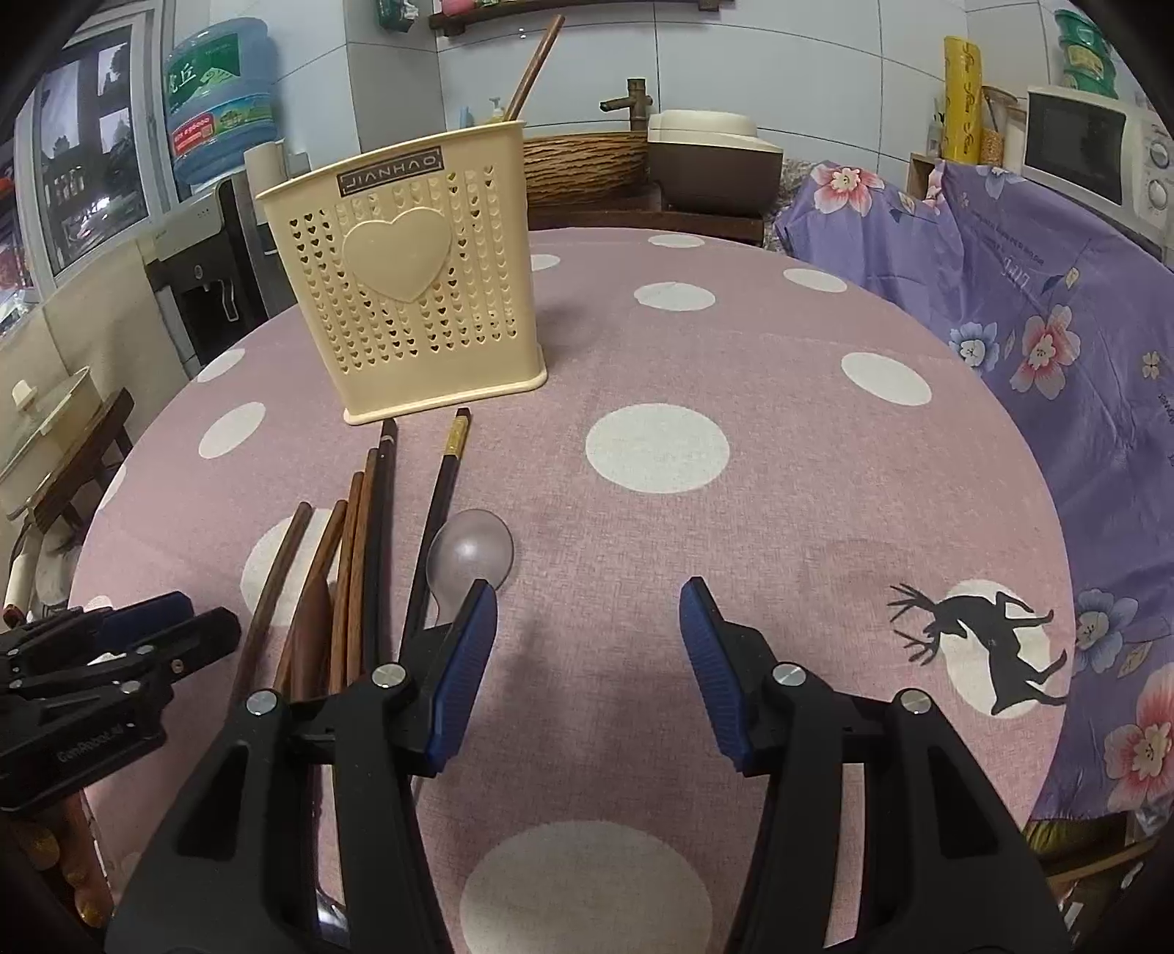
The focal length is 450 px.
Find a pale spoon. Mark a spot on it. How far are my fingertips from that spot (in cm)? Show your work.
Where the fingertips would meet: at (592, 598), depth ≈ 12.9 cm
Pale spoon: at (470, 551), depth ≈ 17.0 cm
Ahead = object depth - fingertip depth = 17.0 - 12.9 = 4.1 cm
Right of the fingertips ≈ -4.7 cm
Down from the fingertips ≈ -0.6 cm
Distance = √(ahead² + right² + down²) = √(4.1² + (-4.7)² + (-0.6)²) = 6.3 cm
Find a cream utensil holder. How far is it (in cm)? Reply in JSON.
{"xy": [412, 294], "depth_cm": 21.1}
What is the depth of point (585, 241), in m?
0.52
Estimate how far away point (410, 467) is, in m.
0.22
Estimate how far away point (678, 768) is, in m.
0.11
